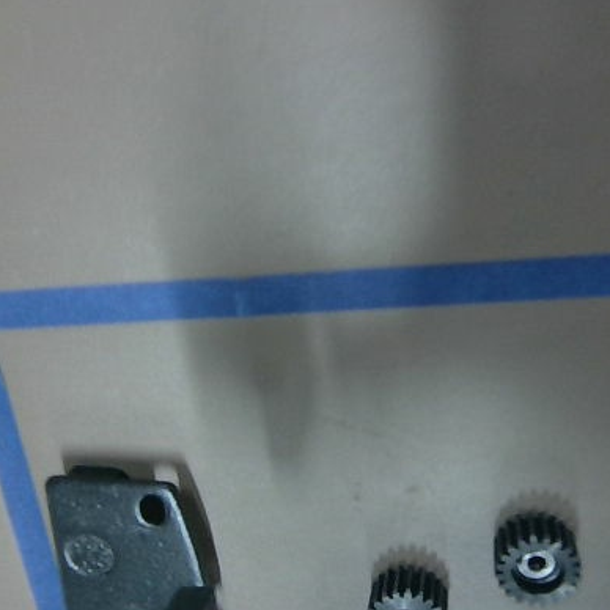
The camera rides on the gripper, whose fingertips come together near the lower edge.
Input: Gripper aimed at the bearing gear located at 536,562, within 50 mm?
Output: Yes
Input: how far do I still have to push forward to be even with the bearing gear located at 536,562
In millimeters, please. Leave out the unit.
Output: 43
